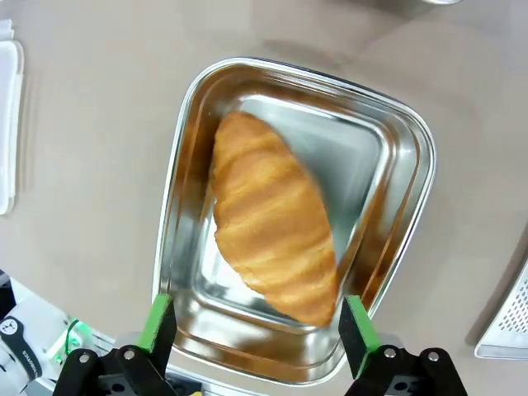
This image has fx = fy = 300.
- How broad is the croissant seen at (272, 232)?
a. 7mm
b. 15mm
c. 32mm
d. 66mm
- d
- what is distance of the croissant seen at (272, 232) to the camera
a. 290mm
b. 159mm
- b
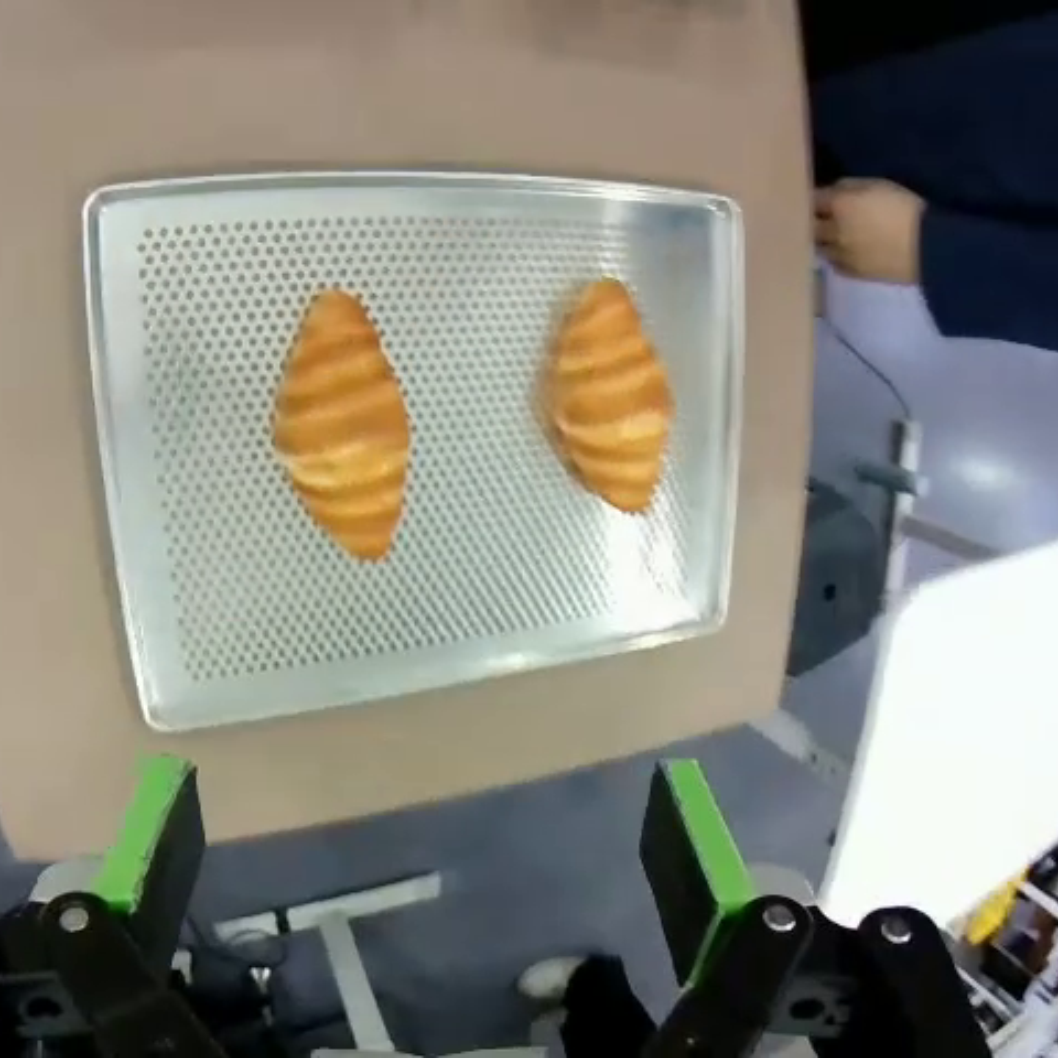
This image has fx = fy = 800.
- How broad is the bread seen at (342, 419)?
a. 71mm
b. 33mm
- a
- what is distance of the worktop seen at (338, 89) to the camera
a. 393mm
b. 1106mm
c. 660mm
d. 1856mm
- a
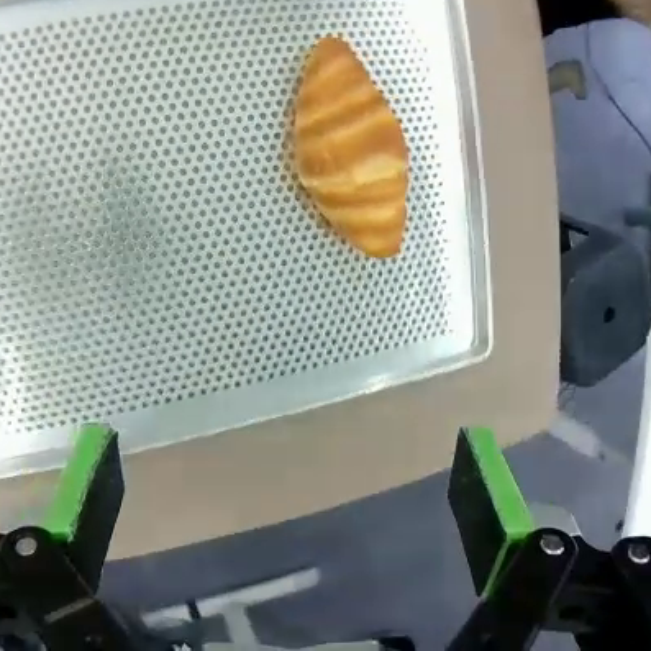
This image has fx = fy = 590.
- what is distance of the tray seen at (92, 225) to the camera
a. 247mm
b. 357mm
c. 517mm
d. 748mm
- b
